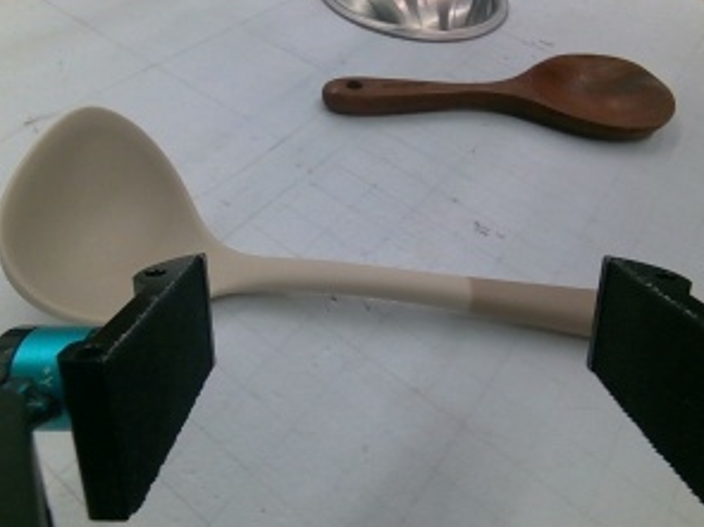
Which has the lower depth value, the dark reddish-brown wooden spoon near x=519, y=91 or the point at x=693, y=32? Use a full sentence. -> Comparing the dark reddish-brown wooden spoon near x=519, y=91 with the point at x=693, y=32, the nearer to the camera is the dark reddish-brown wooden spoon near x=519, y=91.
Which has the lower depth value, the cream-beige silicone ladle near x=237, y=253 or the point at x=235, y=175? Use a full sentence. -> Comparing the cream-beige silicone ladle near x=237, y=253 with the point at x=235, y=175, the nearer to the camera is the cream-beige silicone ladle near x=237, y=253.
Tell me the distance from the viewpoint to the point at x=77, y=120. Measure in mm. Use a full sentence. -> The point at x=77, y=120 is at a depth of 186 millimeters.
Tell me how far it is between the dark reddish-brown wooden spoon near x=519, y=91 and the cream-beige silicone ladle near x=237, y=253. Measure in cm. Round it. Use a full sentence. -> The cream-beige silicone ladle near x=237, y=253 lies at a distance from the dark reddish-brown wooden spoon near x=519, y=91 of about 19 centimeters.
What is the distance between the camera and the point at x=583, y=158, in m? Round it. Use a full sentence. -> The camera sees the point at x=583, y=158 at a depth of 0.29 meters.
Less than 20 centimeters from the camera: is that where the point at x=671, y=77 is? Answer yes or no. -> No.
